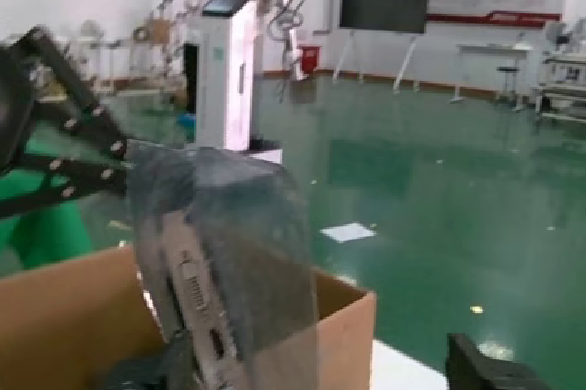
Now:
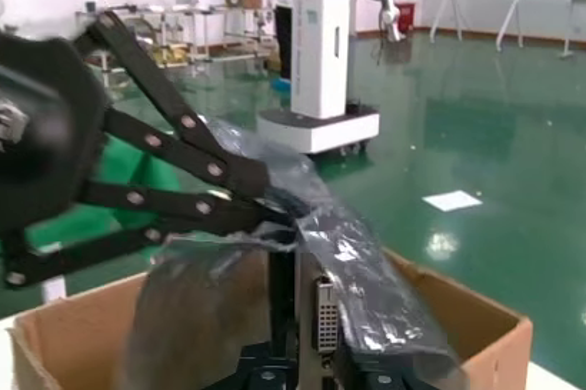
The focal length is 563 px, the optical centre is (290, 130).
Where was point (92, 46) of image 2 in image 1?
[24, 54]
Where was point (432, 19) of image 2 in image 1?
[335, 62]
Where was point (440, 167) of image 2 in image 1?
[340, 201]
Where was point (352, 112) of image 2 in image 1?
[255, 147]
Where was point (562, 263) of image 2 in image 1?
[446, 288]
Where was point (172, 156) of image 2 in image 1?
[84, 135]
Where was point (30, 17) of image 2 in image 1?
out of view
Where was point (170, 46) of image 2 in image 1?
hidden
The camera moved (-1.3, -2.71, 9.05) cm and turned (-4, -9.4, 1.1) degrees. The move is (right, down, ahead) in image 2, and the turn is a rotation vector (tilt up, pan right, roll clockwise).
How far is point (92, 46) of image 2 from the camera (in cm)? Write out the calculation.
In image 1: (24, 54)
Lens distortion: small
Without the rotation = (24, 54) rotated by (4, 9.4, -1.1) degrees = (126, 23)
Shift in x = 126 - 92 = 34 px
Pixels from centre = 126 - 290 = -164 px
Depth = (focal length * move right - pixels from centre * move ahead) / shift = (563 * (-1.3) - (-164) * 9.05) / 34 = (-731.9 - (-1484.2)) / 34 = 752.3 / 34 = 22.1 cm
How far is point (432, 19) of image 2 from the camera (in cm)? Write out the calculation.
In image 1: (335, 62)
Lens distortion: small
Without the rotation = (335, 62) rotated by (4, 9.4, -1.1) degrees = (429, 17)
Shift in x = 429 - 432 = -3 px, too small to triangulate
Estimated depth: about 733.9 cm
